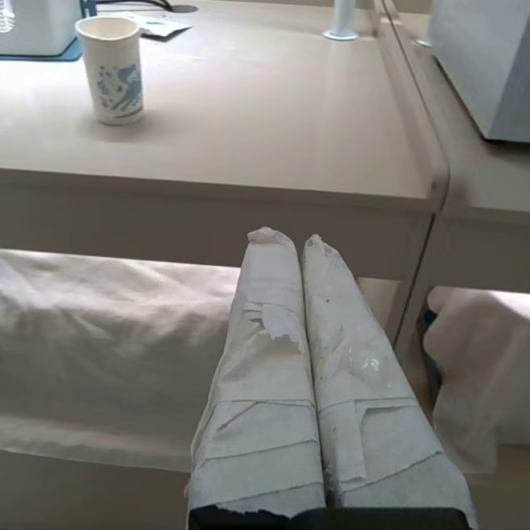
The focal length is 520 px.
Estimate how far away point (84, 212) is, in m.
0.50
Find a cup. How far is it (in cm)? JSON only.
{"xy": [111, 71], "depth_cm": 50.8}
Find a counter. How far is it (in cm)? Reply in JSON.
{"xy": [252, 144], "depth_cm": 52.7}
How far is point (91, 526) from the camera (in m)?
1.01
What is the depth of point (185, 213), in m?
0.49
